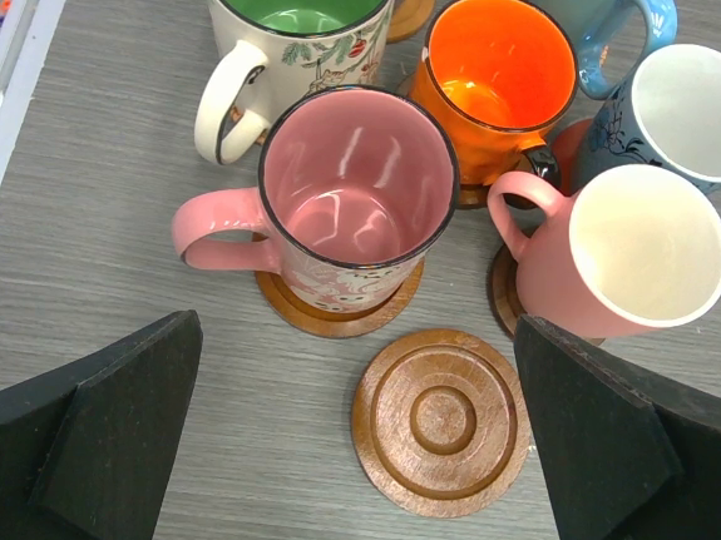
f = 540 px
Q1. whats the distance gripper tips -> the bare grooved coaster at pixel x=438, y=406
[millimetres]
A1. Close to 198 mm.

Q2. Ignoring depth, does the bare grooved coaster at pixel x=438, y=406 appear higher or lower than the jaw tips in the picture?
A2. In the picture, the bare grooved coaster at pixel x=438, y=406 appears lower than the jaw tips.

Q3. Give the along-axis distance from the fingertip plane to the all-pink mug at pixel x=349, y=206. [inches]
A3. About 6.4 in.

